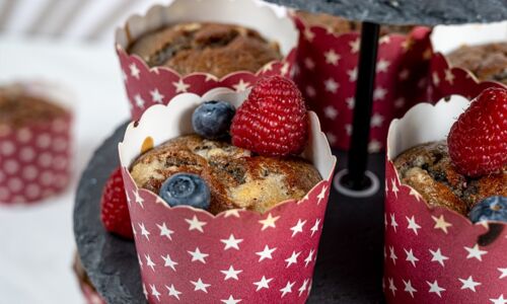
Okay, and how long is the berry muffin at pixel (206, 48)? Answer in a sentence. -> Measured along its longest side, the berry muffin at pixel (206, 48) is about 6.0 cm.
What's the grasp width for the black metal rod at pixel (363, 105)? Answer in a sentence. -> For the black metal rod at pixel (363, 105), the width is 0.6 cm.
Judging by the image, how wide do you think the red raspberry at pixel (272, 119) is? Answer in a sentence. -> To grasp the red raspberry at pixel (272, 119), the gripper must open about 2.5 cm.
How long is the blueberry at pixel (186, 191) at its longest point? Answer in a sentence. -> The true length of the blueberry at pixel (186, 191), not its pixel size, is 1.6 cm.
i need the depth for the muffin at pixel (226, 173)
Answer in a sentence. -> From the viewpoint of this photo, the muffin at pixel (226, 173) is 39.7 cm away.
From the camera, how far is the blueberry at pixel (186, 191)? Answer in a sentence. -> From the viewpoint of this photo, the blueberry at pixel (186, 191) is 36.6 cm away.
